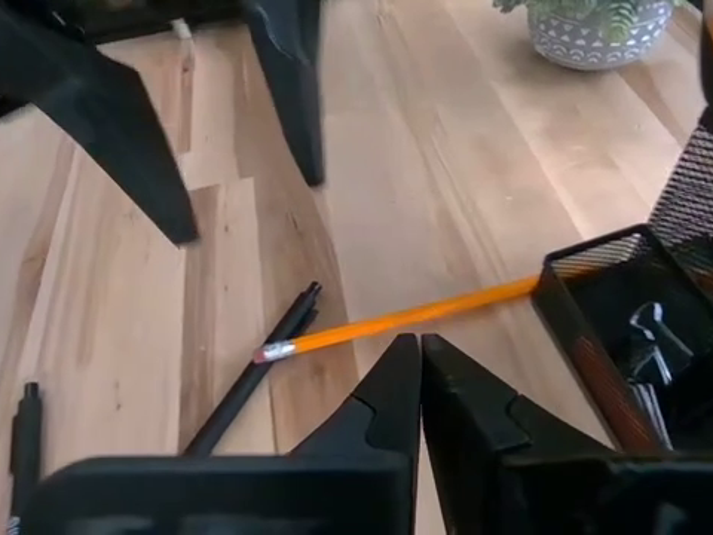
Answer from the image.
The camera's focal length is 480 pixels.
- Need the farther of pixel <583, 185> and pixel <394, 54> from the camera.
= pixel <394, 54>
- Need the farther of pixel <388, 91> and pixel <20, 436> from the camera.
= pixel <388, 91>
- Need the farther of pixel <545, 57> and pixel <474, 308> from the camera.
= pixel <545, 57>
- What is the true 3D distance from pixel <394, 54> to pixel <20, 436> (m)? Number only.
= 0.343
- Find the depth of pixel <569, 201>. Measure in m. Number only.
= 0.271
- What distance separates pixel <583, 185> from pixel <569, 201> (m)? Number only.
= 0.016
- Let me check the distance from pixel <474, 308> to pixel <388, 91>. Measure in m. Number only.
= 0.190
